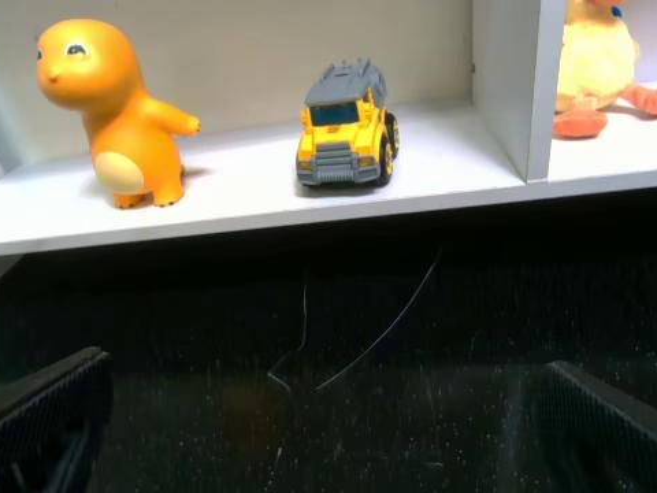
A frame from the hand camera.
Am I right that pixel (60, 92) is closer to the camera than pixel (277, 93), or not? Answer in JSON.
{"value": true}
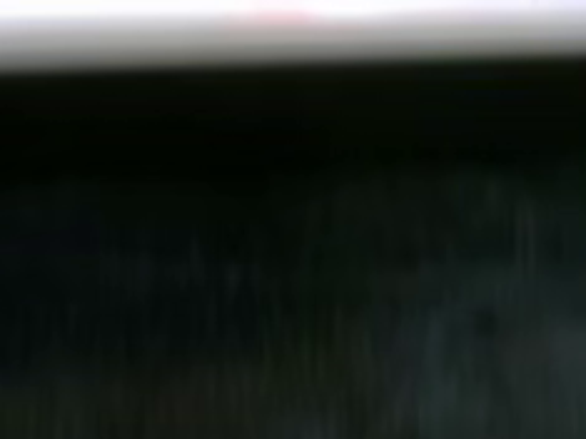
Am I right that pixel (367, 143) is closer to the camera than pixel (1, 372), or not? Answer in JSON.
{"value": false}
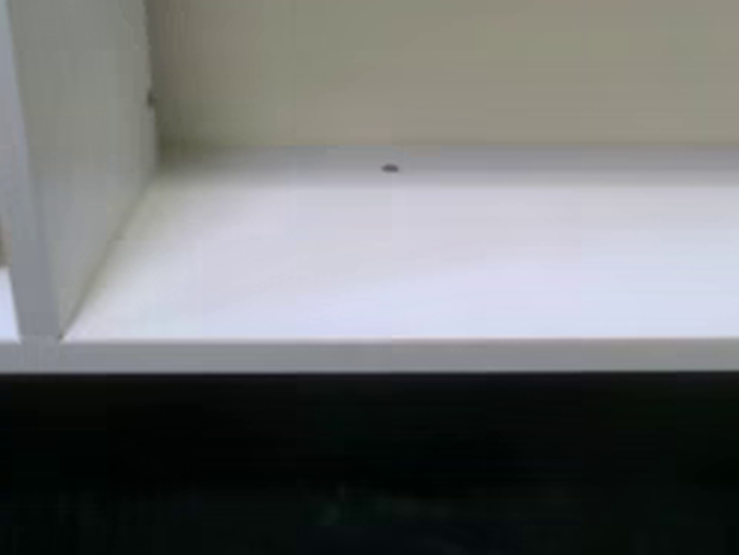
Am I right that pixel (72, 176) is closer to the camera than pixel (149, 182), or not? Answer in JSON.
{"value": true}
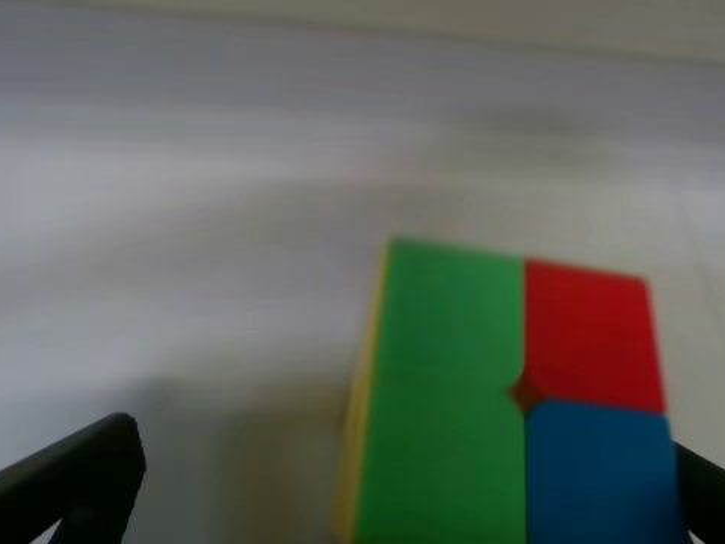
Am I right that pixel (33, 185) is closer to the camera than pixel (204, 481), or not? Answer in JSON.
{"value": false}
